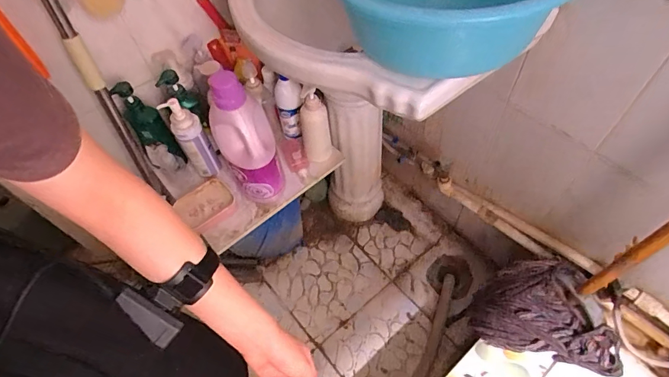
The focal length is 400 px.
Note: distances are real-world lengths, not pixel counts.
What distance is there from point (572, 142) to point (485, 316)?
421 mm

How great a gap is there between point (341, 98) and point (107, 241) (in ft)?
1.96

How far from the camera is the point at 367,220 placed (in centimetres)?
130.0

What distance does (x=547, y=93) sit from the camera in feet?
2.43

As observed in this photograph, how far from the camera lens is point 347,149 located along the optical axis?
39.65 inches

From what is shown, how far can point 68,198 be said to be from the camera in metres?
0.32

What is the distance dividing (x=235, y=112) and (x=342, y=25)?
31.1cm

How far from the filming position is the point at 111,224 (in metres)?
0.35

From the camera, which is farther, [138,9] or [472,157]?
[472,157]

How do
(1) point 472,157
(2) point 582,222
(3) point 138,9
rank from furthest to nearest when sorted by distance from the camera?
(1) point 472,157 > (2) point 582,222 > (3) point 138,9

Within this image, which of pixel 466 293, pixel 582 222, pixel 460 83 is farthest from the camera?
pixel 466 293

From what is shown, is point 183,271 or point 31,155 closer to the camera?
point 31,155

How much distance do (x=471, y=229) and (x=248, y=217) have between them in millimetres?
675

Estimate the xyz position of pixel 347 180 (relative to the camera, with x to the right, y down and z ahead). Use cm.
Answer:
(3.8, -2.3, 113.6)

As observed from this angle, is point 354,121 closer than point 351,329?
Yes

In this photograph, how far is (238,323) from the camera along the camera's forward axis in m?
0.44

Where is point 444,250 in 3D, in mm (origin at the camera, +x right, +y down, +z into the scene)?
(343, 192, 1222)

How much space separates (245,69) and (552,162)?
70.3cm

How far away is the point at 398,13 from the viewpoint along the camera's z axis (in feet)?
1.54

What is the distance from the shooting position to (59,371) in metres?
0.47

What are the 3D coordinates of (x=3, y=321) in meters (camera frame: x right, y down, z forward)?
(-0.336, 0.135, 0.404)

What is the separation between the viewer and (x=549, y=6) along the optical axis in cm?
43.9

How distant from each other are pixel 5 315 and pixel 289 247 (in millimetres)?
896
